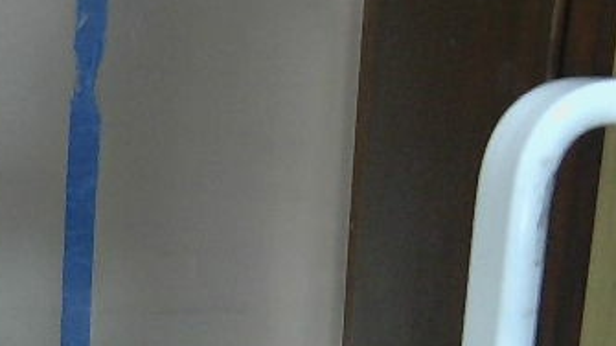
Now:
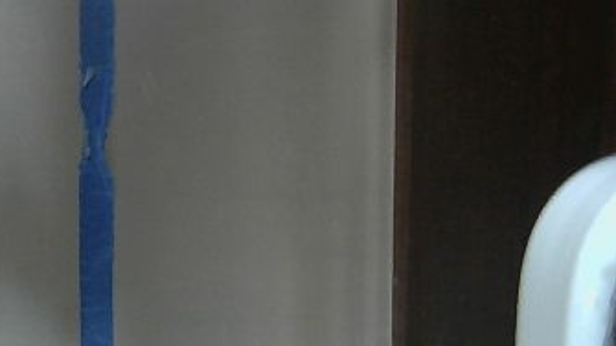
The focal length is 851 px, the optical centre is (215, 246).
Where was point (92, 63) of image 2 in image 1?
[87, 9]
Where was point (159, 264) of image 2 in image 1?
[138, 196]
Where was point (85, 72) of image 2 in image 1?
[80, 17]
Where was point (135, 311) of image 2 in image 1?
[114, 238]
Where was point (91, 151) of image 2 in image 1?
[82, 89]
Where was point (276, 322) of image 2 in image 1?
[242, 257]
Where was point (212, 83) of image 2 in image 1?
[195, 35]
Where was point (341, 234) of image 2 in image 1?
[304, 180]
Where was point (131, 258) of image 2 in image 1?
[113, 189]
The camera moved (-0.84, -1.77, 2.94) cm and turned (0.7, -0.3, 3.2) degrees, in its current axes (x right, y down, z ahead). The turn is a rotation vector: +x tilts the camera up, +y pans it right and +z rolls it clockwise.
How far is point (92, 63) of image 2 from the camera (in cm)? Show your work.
In image 1: (87, 9)
Lens distortion: small
Corrected for the turn = (87, 9) rotated by (-0.7, 0.3, -3.2) degrees = (79, 28)
Parallax in y = 28 − 63 = -35 px
Pixels from centre = 28 − 246 = -218 px
Depth = (focal length × move down − pixels from centre × move ahead) / parallax = (851 × (-1.77) − (-218) × 2.94) / (-35) = (-1506.27 − (-640.92)) / (-35) = -865.35 / (-35) = 24.7 cm
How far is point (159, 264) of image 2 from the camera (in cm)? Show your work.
In image 1: (138, 196)
Lens distortion: small
Corrected for the turn = (138, 196) rotated by (-0.7, 0.3, -3.2) degrees = (140, 211)
Parallax in y = 211 − 264 = -53 px
Pixels from centre = 211 − 246 = -35 px
Depth = (focal length × move down − pixels from centre × move ahead) / parallax = (851 × (-1.77) − (-35) × 2.94) / (-53) = (-1506.27 − (-102.9)) / (-53) = -1403.37 / (-53) = 26.5 cm
